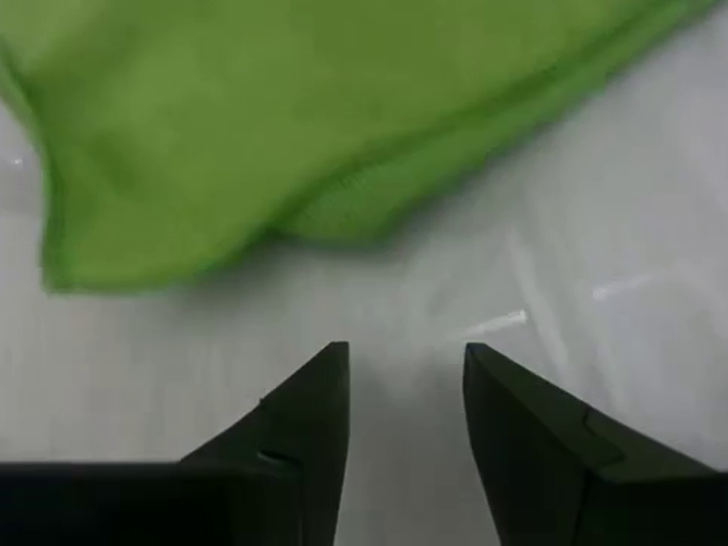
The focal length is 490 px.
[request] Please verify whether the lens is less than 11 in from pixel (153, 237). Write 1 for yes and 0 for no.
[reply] 1
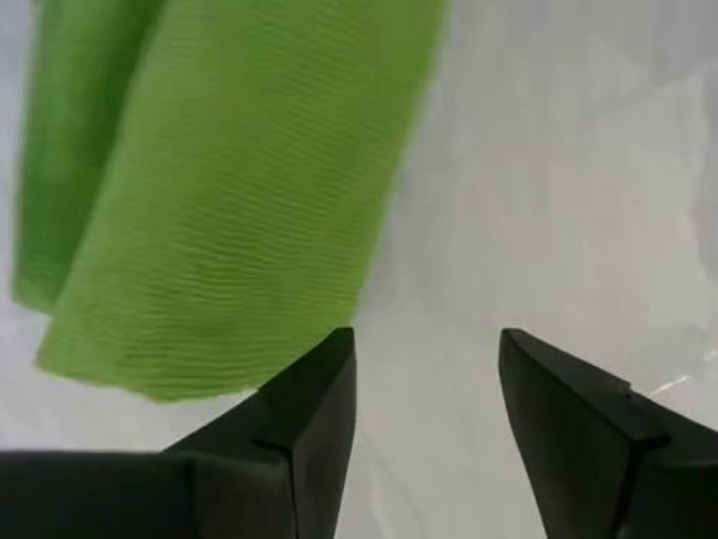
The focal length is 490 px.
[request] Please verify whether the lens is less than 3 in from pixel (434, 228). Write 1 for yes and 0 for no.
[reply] 0
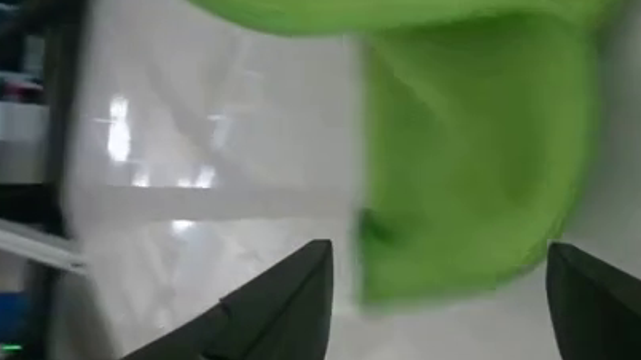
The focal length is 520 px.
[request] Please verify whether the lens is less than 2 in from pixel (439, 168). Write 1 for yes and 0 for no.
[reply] 0
